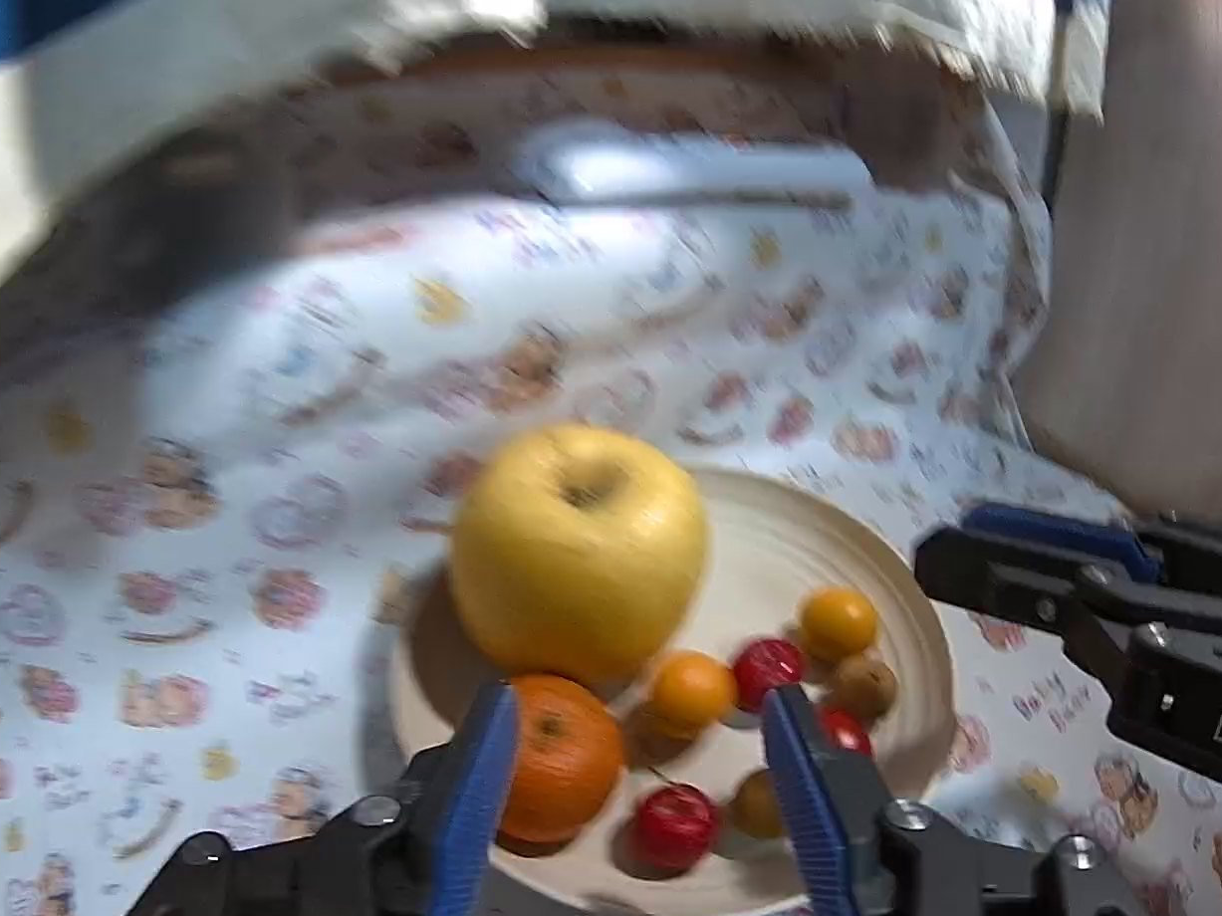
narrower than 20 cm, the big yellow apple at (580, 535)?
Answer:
yes
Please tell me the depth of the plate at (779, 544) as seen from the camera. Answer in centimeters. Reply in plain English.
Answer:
The depth of the plate at (779, 544) is 26.6 cm.
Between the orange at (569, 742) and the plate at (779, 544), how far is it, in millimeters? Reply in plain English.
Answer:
The vector from the plate at (779, 544) to the orange at (569, 742) has a length of 144 mm.
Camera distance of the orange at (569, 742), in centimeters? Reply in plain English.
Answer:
The orange at (569, 742) has a depth from the camera of 16.0 cm.
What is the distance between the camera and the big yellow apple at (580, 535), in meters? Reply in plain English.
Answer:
The camera is separated from the big yellow apple at (580, 535) by 0.172 m.
